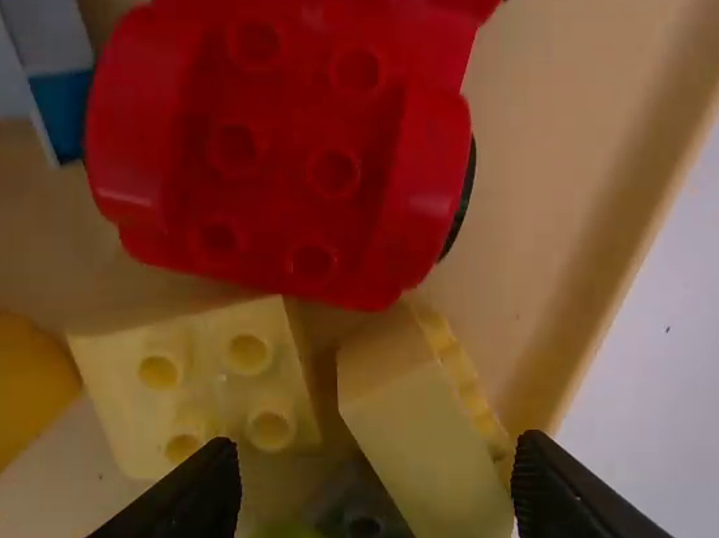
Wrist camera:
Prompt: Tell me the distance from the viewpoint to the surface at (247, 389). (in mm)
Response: 102 mm

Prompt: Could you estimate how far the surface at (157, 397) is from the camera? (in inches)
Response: 4.0 in

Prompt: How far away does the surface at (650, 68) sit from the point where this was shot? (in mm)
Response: 105 mm

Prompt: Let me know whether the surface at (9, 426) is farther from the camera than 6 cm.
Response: Yes

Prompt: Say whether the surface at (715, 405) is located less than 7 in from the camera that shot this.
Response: Yes

